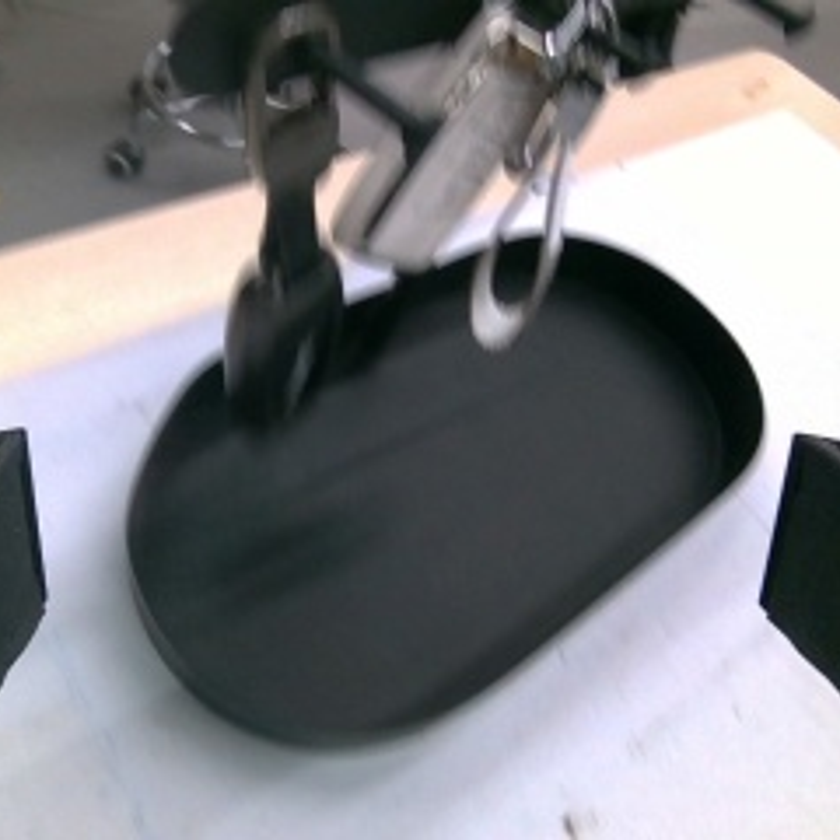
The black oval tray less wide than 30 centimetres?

Yes.

